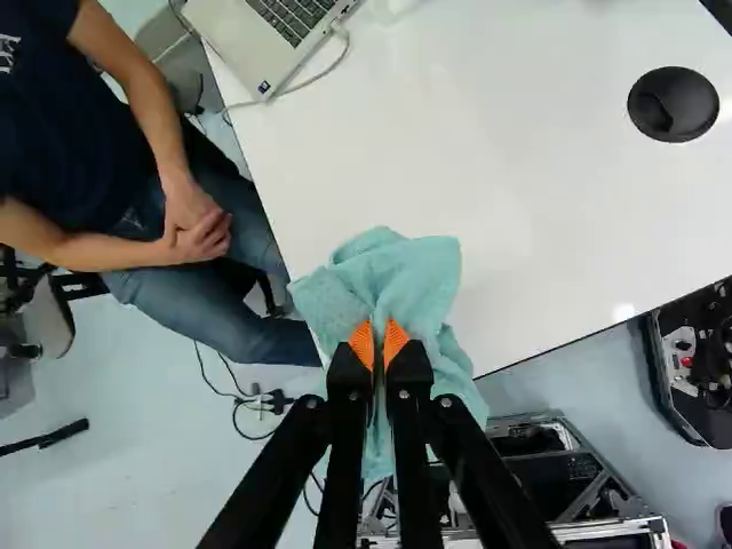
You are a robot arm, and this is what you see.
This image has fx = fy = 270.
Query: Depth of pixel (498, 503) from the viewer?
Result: 0.08 m
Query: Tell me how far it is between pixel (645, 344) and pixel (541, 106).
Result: 0.98 m
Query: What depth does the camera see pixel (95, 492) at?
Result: 1.58 m
